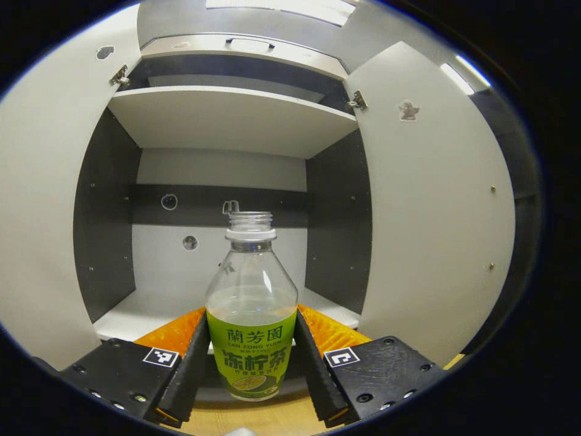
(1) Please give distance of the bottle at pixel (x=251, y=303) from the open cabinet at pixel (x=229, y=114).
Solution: 14 inches
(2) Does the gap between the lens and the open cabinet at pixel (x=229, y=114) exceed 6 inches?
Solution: yes
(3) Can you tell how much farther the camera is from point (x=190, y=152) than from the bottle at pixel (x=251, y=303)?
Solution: 14 inches
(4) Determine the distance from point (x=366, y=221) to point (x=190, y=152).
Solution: 18 inches
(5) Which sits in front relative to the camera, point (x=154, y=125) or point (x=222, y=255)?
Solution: point (x=154, y=125)
